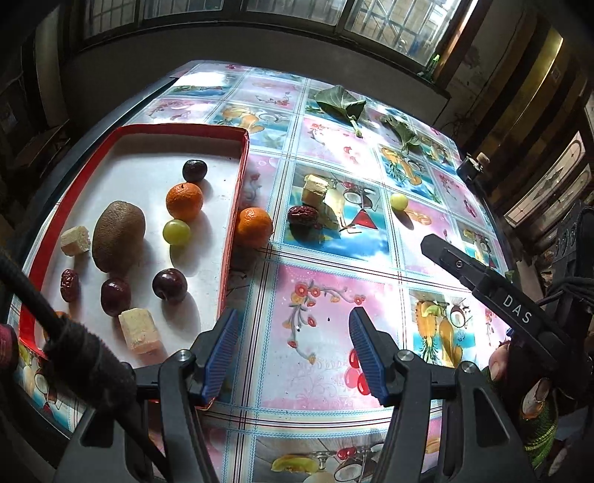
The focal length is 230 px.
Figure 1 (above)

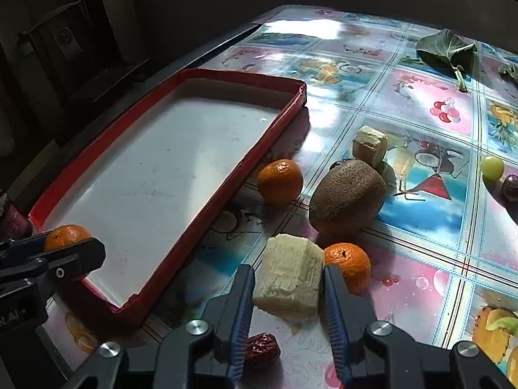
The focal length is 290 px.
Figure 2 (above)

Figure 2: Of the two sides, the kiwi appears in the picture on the right.
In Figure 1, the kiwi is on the left.
